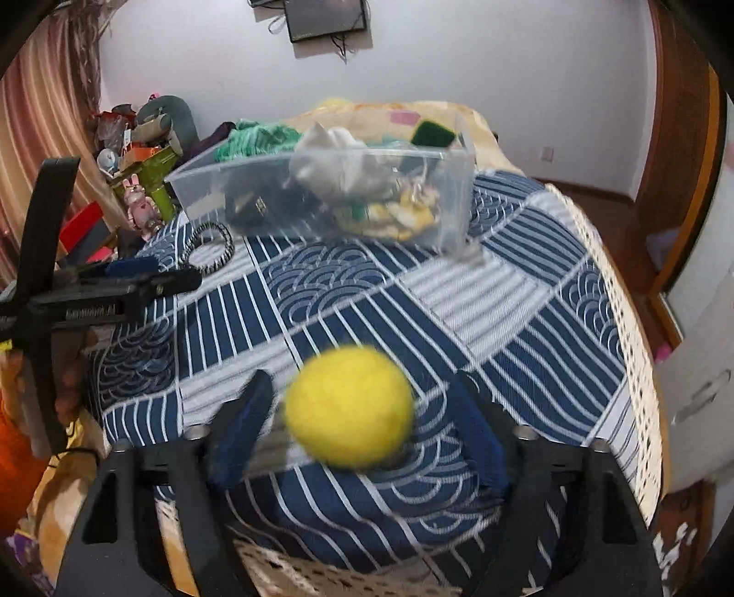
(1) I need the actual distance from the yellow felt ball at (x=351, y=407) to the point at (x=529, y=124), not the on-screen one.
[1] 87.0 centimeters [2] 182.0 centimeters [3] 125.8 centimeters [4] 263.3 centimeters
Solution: [2]
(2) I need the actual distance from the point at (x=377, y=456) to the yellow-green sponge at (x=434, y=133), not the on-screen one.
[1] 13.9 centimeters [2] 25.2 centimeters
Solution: [2]
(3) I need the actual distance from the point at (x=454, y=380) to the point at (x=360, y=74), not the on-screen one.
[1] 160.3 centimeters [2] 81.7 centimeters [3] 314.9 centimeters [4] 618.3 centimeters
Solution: [1]
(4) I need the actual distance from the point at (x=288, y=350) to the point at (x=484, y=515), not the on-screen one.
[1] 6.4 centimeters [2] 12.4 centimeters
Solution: [2]
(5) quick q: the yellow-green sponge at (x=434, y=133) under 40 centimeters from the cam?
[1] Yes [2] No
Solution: [1]
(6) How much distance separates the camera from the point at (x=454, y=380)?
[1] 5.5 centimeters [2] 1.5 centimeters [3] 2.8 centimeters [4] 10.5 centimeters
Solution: [4]
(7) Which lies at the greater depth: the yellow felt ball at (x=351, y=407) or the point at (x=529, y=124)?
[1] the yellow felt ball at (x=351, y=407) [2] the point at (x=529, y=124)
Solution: [2]
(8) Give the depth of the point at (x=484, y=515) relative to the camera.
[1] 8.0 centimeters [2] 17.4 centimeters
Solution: [1]
